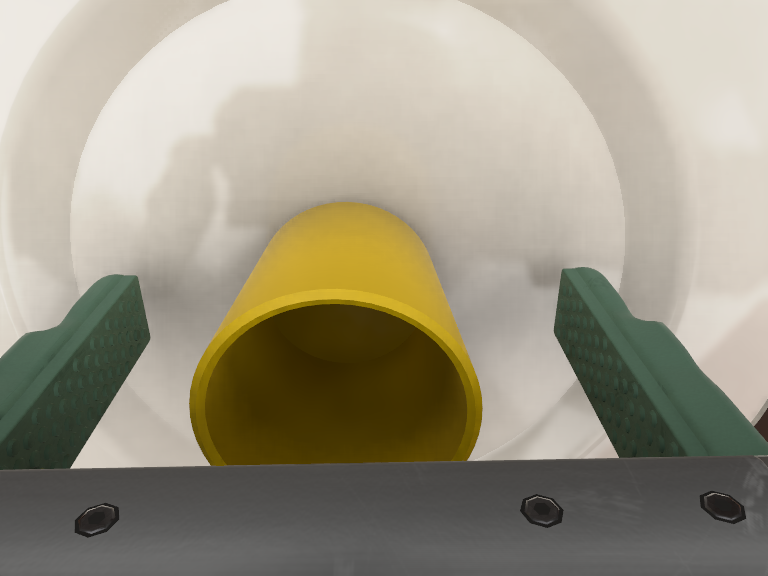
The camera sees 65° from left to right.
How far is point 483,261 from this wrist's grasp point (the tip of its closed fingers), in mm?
40

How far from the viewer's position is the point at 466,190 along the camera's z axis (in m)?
0.164

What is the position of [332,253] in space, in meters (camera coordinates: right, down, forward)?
(-0.011, -0.007, 0.125)

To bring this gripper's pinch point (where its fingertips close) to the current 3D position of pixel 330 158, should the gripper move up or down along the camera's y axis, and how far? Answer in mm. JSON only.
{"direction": "up", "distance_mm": 38}

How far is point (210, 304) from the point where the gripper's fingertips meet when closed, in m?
0.045

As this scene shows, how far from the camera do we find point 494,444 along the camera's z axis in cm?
20.4

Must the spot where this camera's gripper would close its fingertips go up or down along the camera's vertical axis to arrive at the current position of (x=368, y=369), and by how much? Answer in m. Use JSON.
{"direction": "down", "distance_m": 0.019}

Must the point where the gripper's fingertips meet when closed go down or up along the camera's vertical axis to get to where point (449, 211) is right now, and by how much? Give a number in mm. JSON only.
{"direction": "up", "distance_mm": 25}

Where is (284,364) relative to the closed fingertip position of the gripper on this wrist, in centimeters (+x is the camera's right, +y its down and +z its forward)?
(-1.8, 1.7, 0.2)

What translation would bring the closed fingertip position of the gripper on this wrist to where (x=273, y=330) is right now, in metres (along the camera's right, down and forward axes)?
(-0.022, 0.008, 0.005)

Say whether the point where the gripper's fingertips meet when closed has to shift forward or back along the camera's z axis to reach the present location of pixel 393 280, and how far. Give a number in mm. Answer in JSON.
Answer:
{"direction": "back", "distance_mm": 46}

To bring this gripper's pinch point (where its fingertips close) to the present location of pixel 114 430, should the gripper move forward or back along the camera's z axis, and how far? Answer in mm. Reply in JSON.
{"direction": "forward", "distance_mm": 26}

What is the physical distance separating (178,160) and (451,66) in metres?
0.074

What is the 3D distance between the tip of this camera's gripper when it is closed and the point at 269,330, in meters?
0.024

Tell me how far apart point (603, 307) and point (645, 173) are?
43 millimetres

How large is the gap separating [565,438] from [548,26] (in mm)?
124

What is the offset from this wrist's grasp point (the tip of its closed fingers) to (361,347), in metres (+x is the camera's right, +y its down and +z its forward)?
(0.002, 0.013, 0.012)

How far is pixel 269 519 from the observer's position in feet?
0.224

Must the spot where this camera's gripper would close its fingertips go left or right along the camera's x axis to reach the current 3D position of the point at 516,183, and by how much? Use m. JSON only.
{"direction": "right", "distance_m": 0.045}

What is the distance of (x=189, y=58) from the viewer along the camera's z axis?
0.485ft
